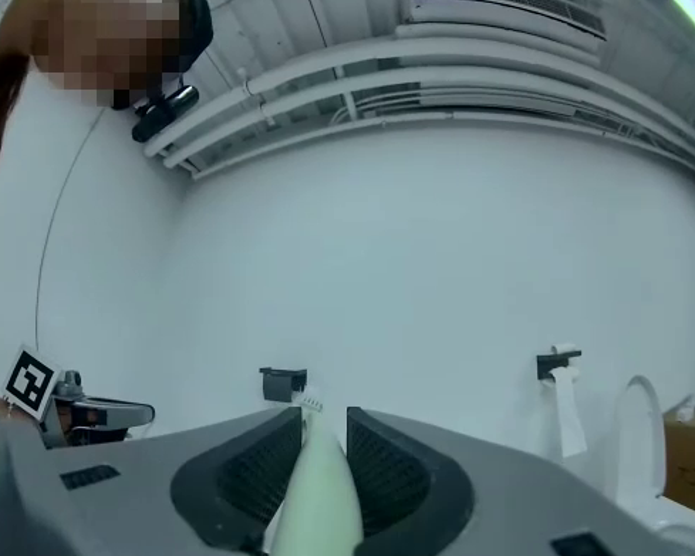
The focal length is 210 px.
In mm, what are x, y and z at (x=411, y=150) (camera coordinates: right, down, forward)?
(375, -741, 1156)

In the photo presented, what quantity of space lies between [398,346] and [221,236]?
118.8 centimetres

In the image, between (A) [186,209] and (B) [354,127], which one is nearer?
(B) [354,127]

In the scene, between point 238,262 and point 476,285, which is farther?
point 238,262

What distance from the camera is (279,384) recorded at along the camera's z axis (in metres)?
0.737

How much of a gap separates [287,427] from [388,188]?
1.154 m

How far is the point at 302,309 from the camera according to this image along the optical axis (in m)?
0.931

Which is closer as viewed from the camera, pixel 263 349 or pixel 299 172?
pixel 263 349

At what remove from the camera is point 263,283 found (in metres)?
1.017

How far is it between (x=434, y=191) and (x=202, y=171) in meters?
1.692

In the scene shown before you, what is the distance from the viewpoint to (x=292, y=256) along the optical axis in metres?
1.039

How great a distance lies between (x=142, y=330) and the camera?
3.410 ft

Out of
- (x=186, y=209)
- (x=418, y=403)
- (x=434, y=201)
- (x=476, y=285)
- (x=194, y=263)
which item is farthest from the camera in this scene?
(x=186, y=209)

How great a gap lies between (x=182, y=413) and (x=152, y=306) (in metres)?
0.769

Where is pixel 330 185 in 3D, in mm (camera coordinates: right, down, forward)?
(-88, -516, 1161)

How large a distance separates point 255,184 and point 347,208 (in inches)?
27.58

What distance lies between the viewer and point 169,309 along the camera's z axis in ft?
3.598

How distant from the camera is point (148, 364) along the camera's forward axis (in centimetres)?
97.3

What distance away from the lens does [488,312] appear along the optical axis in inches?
30.80

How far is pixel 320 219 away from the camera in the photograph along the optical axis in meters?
1.086

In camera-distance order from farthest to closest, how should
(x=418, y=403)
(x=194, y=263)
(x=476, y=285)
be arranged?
(x=194, y=263) → (x=476, y=285) → (x=418, y=403)

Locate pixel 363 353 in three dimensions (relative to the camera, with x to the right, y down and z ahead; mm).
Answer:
(66, 298, 817)

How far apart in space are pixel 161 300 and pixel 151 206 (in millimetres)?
698
